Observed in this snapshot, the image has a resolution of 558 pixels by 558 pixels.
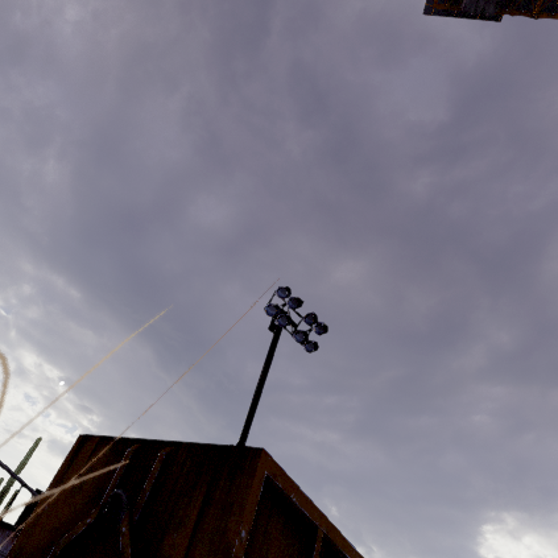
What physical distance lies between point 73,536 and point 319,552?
69.5 inches

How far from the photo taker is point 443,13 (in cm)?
3932

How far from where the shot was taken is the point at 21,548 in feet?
9.45

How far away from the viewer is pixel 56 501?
3.06m

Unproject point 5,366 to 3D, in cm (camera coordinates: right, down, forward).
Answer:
(-16, 5, 24)

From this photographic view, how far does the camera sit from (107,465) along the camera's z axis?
10.2ft

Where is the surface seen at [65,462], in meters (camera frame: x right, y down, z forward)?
(-1.77, 1.51, 3.34)

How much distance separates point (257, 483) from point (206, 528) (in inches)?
14.9

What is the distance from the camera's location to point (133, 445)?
3.14m

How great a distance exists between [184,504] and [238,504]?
0.39 m

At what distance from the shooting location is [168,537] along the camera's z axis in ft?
8.09

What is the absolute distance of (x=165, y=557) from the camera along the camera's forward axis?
238 centimetres

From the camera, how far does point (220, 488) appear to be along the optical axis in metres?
2.56

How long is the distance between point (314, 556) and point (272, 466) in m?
0.87

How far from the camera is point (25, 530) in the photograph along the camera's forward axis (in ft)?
9.78

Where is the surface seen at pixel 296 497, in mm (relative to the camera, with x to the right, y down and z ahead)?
(96, 1492, 2892)
